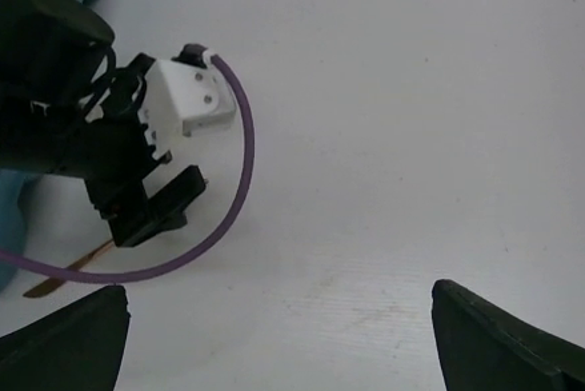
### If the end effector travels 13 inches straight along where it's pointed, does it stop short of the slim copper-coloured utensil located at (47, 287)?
no

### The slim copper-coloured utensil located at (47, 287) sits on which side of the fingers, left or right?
left

